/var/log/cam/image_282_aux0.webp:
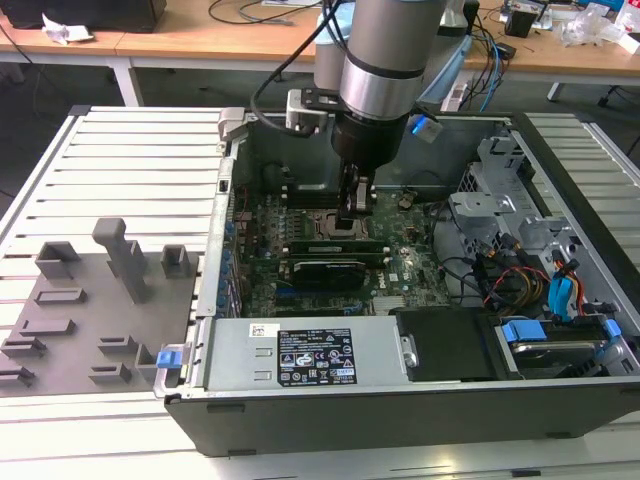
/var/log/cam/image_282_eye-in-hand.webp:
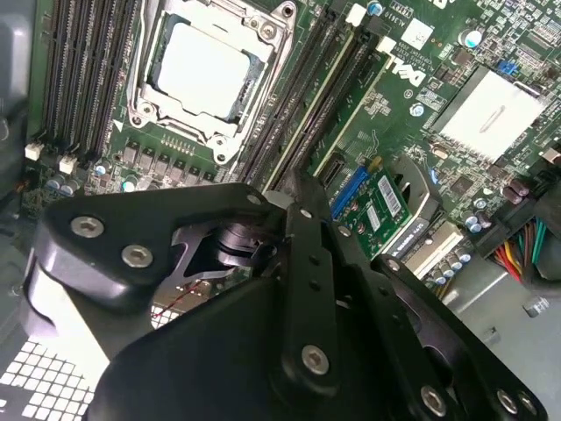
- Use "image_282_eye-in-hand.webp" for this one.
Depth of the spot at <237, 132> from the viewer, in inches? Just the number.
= 8.4
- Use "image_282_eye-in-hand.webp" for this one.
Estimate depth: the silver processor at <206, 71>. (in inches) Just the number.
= 7.5
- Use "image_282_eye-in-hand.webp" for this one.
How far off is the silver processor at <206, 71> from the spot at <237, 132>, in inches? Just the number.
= 1.6
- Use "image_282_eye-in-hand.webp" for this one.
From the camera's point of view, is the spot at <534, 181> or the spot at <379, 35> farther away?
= spot at <534, 181>
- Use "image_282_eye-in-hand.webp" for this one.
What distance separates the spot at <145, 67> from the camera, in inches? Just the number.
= 7.5
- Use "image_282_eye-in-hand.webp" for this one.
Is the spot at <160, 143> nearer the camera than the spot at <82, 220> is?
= No
